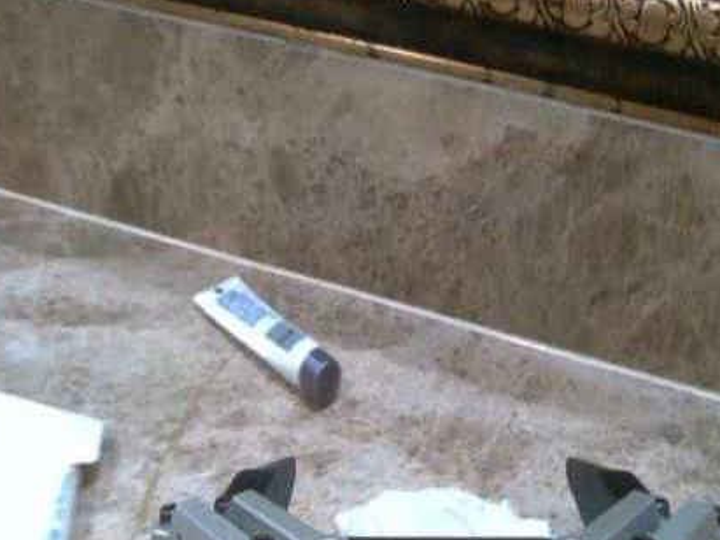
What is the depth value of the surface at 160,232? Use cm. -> around 44.3cm
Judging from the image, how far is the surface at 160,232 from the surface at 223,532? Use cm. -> around 34.0cm
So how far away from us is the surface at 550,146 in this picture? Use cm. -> around 34.7cm
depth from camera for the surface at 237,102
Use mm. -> around 397mm
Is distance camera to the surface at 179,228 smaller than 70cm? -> yes
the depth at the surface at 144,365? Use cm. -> around 34.6cm
